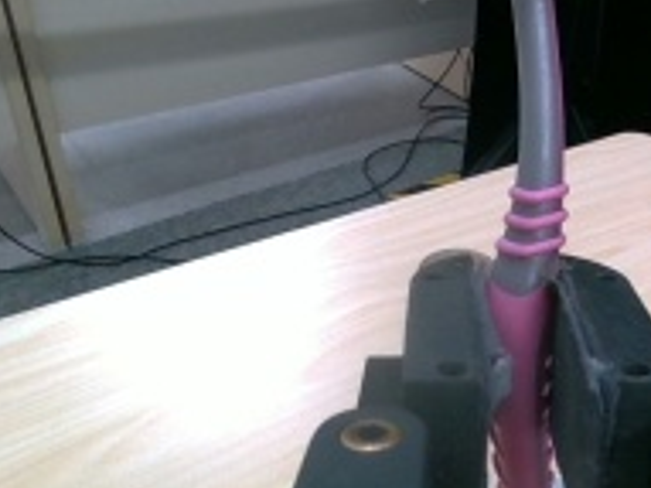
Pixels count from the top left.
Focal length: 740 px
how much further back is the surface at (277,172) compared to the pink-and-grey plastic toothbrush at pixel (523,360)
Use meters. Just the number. 1.783
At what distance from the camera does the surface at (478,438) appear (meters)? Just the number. 0.076
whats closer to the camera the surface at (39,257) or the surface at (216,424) surface at (216,424)
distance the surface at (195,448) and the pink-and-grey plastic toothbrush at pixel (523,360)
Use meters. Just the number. 0.248
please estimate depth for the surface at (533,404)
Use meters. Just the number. 0.094
